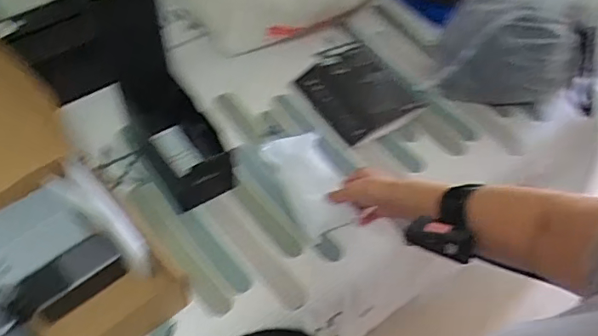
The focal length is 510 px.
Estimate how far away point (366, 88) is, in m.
0.90
